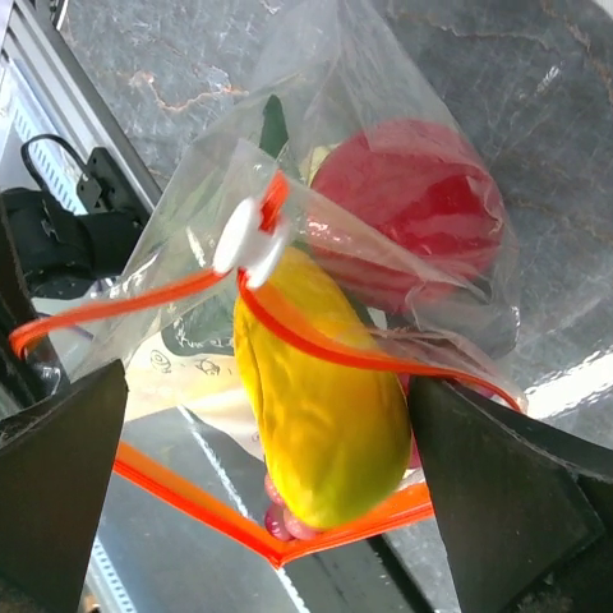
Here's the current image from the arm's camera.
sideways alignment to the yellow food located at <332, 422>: 0.7 inches to the right
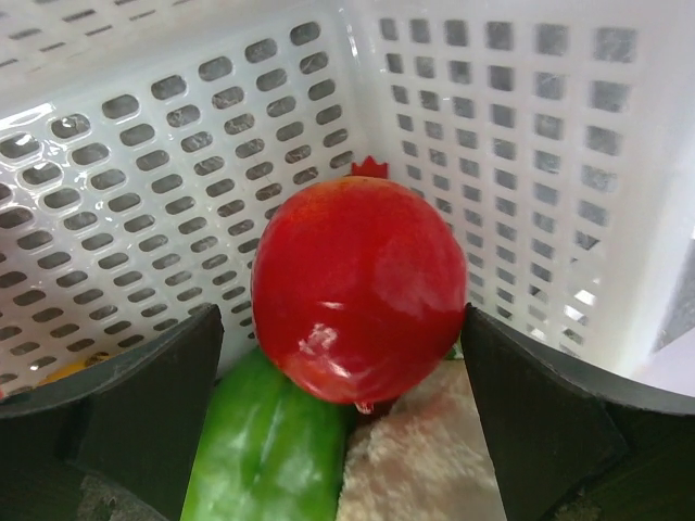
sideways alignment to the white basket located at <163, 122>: 2.3 inches to the left
